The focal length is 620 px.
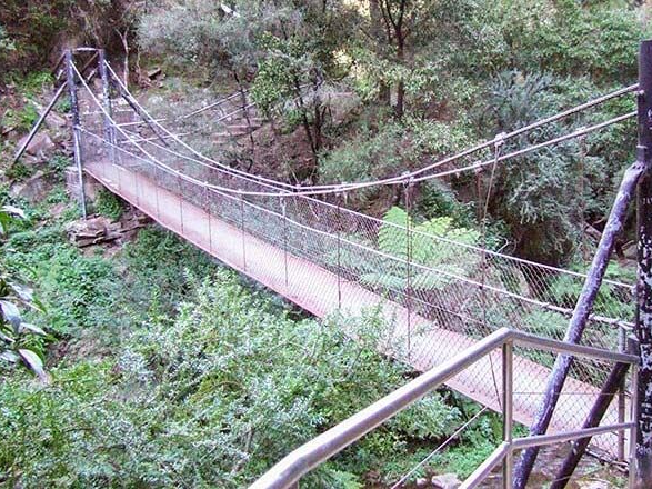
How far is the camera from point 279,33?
22.0ft

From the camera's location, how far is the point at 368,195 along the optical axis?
6634 mm

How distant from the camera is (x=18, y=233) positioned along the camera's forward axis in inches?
285

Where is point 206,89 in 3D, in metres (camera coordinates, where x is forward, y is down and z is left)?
(7.72, -1.91, 1.48)

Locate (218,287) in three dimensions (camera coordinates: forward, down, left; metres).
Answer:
(4.04, 0.28, 0.70)

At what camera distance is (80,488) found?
2.67 metres

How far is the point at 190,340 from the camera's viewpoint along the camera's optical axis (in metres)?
3.60

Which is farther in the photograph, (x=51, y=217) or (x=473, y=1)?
(x=51, y=217)

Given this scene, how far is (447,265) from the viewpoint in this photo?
4.42 m

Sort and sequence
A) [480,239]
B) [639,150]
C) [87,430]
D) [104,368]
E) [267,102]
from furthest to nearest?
[267,102], [480,239], [104,368], [87,430], [639,150]

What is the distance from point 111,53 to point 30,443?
26.8 ft

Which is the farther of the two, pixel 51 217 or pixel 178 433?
pixel 51 217

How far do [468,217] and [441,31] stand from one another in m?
1.94

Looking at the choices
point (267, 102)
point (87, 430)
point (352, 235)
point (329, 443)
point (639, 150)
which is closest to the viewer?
point (329, 443)

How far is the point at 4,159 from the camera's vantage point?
8004 millimetres

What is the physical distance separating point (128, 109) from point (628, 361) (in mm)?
8160

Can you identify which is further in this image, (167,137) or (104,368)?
(167,137)

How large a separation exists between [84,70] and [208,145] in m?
3.22

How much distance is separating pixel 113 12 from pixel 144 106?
7.58 feet

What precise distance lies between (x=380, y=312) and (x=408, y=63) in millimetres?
3484

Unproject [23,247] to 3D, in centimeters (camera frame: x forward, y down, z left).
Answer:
(708, 3, 340)

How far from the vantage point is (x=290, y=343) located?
3.73m

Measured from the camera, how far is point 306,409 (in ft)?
10.4
